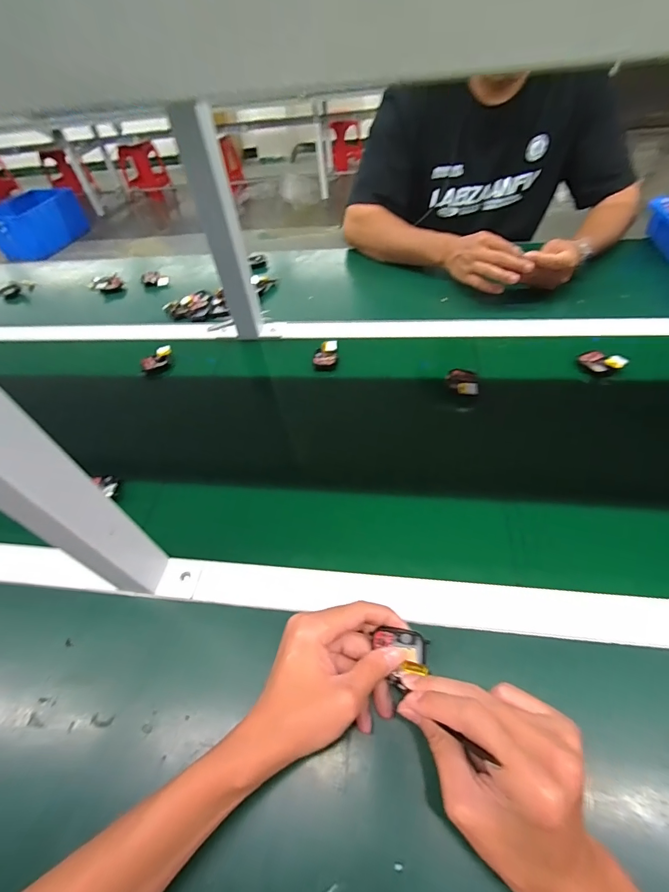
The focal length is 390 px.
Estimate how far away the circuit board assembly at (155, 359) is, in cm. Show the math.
Opposite edges: (140, 364), (171, 355)
Real size ≈ 5.5 cm
Size in pixels = √((171 - 140)² + (364 - 355)²) = 32 px
Depth = focal length × real size / size in pixels = 390 × 5.5 / 32 = 67.0 cm
